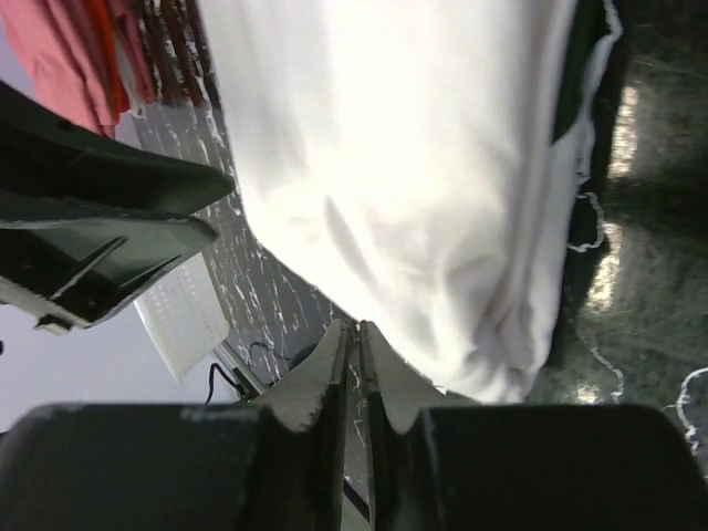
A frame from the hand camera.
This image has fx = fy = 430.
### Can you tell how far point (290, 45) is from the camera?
18.4 centimeters

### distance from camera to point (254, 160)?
26.7 centimeters

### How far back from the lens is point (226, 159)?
41.5 centimeters

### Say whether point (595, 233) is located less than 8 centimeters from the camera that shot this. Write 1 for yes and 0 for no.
0

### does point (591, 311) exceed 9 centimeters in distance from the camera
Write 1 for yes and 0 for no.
1

